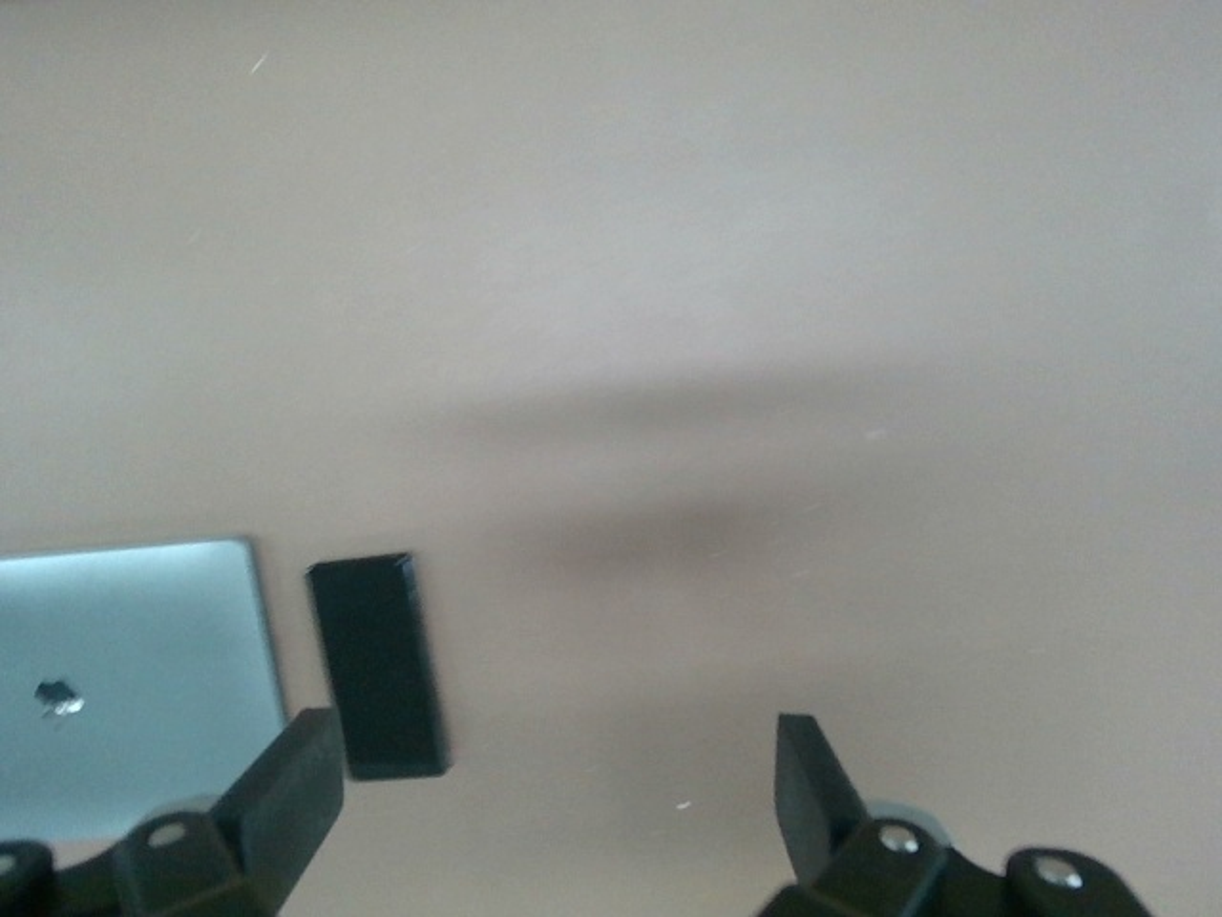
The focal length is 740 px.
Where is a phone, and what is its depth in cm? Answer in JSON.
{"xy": [377, 661], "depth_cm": 50.2}
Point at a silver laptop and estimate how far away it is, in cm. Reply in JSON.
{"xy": [125, 669], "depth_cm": 51.3}
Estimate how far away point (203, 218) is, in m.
0.460
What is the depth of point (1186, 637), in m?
0.472
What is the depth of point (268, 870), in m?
0.118
